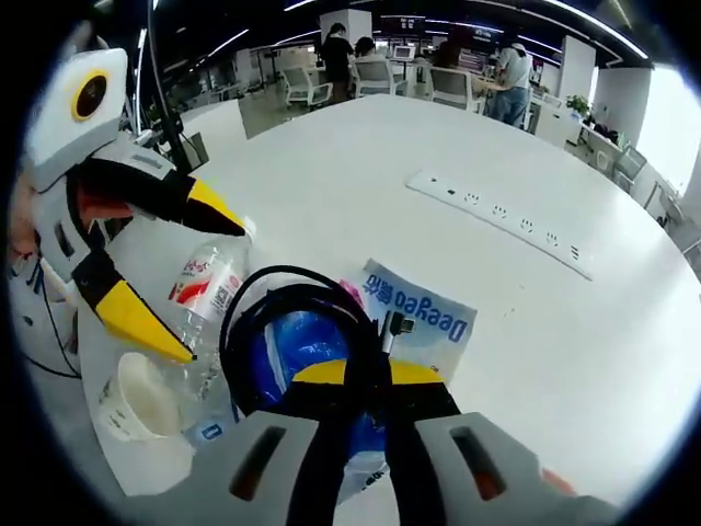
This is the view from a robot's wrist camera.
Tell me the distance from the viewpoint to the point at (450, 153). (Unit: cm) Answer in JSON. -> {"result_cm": 37.3}
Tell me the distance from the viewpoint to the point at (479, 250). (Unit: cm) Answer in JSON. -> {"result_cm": 22.1}
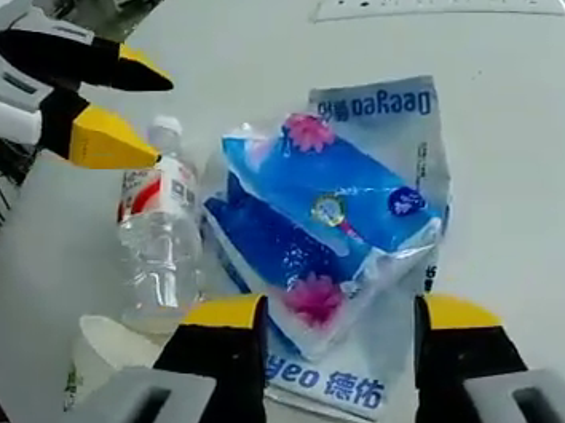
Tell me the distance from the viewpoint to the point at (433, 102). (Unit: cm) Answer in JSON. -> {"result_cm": 19.4}
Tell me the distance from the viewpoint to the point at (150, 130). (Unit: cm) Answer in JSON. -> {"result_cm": 26.5}
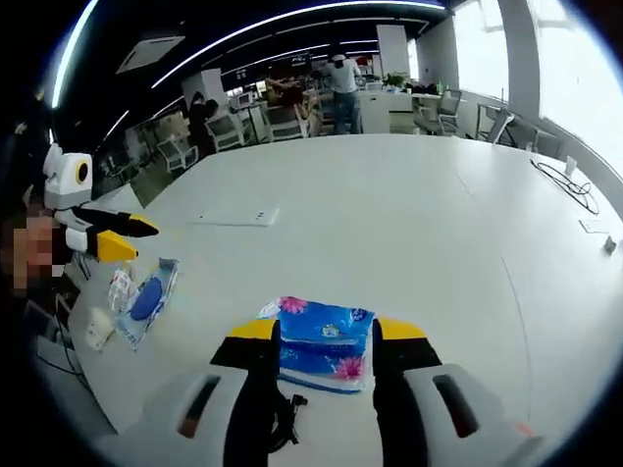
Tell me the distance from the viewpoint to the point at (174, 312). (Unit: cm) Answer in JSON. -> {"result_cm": 29.2}
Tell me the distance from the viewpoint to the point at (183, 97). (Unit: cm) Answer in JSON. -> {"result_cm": 397.1}
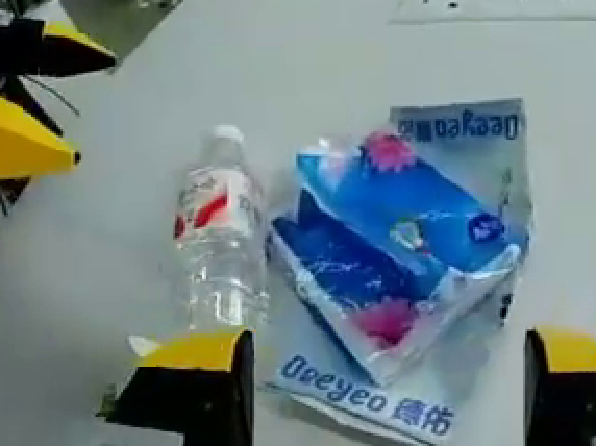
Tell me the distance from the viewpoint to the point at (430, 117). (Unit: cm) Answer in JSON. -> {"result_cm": 27.9}
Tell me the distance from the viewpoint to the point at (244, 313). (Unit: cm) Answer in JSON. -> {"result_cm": 24.1}
